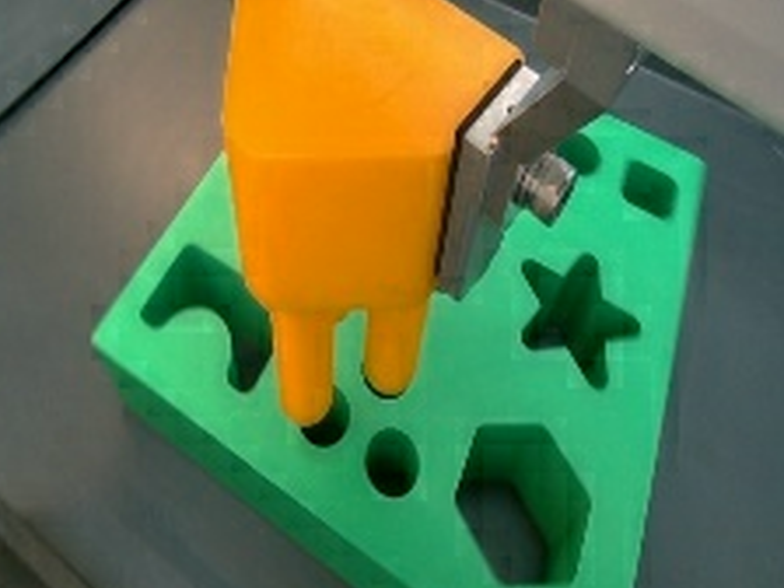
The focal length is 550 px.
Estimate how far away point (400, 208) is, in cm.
11.5
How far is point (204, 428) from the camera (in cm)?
22.6
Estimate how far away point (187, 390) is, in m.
0.233
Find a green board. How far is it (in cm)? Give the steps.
Location: (498, 509)
Edges: (95, 337), (657, 435)
Size in the image = √((657 - 95)² + (435 - 337)²) = 570 px
Physical size ≈ 24.5 cm
Depth = focal length × physical size / size in the image = 550 × 24.5 / 570 = 23.6 cm
